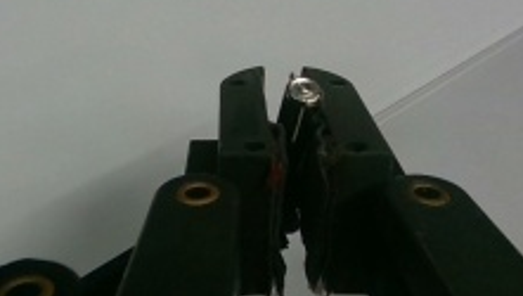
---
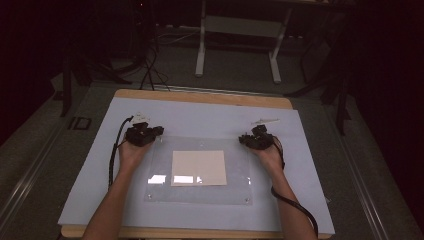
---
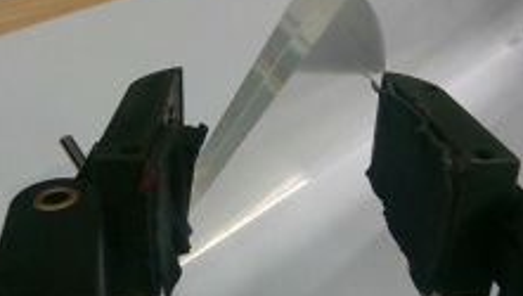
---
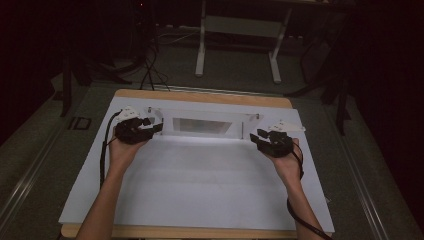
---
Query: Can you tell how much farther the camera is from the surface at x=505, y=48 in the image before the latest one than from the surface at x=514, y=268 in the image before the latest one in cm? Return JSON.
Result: {"value_cm": 28.0}
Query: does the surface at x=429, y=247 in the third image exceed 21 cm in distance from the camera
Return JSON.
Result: {"value": false}
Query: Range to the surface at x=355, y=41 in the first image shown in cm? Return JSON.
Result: {"value_cm": 19.1}
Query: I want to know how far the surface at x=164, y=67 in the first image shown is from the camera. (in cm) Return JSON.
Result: {"value_cm": 16.8}
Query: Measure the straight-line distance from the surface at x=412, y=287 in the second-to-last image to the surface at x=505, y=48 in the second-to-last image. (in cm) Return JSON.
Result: {"value_cm": 21.2}
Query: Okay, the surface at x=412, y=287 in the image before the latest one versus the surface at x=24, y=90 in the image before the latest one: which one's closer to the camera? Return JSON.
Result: {"value": "surface at x=412, y=287 in the image before the latest one"}
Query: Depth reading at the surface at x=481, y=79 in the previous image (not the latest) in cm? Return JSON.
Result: {"value_cm": 33.0}
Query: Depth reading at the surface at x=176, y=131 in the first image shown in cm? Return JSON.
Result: {"value_cm": 15.5}
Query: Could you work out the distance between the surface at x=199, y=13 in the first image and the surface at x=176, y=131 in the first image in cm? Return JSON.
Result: {"value_cm": 5.4}
